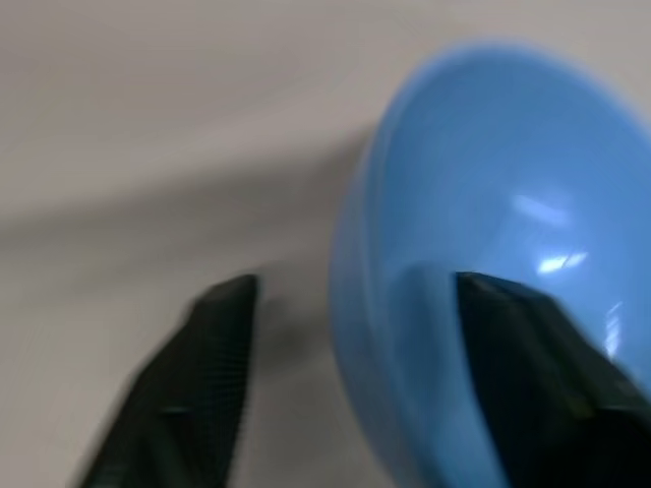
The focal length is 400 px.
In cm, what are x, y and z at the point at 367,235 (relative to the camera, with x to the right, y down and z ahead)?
(1.0, -0.1, 8.0)

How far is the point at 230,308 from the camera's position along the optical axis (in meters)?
0.081

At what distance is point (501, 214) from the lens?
0.138 meters

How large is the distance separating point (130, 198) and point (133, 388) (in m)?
0.064

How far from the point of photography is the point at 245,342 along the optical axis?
0.284ft

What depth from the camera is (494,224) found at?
0.444 feet

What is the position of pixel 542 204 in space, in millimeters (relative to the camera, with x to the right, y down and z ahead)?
(86, -14, 151)

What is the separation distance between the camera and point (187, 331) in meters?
0.073

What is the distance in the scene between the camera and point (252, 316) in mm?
92

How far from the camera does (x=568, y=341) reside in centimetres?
6.6

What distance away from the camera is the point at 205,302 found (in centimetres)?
8.0

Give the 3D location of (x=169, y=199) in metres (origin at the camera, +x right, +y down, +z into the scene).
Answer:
(-0.044, -0.012, 0.117)

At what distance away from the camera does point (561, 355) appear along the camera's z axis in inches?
2.51

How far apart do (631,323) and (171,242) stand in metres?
0.171
